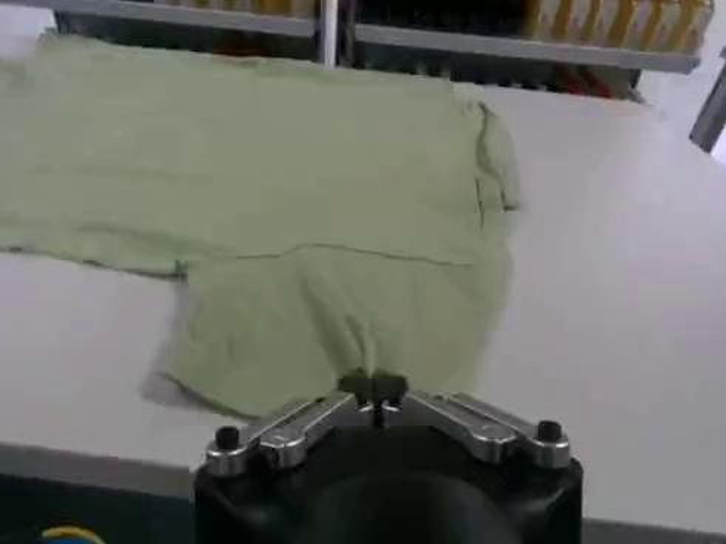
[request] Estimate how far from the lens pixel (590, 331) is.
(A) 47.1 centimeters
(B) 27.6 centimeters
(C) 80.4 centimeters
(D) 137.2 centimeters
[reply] (B)
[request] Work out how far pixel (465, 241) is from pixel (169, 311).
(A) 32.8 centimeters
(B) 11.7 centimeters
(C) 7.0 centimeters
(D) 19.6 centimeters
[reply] (D)
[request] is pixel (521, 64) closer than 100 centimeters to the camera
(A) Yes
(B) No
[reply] (B)
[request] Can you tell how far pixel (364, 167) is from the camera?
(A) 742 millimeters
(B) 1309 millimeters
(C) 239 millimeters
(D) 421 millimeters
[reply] (D)
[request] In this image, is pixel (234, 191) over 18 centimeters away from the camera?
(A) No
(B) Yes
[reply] (B)
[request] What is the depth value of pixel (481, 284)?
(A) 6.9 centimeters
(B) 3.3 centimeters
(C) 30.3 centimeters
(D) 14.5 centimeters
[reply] (C)
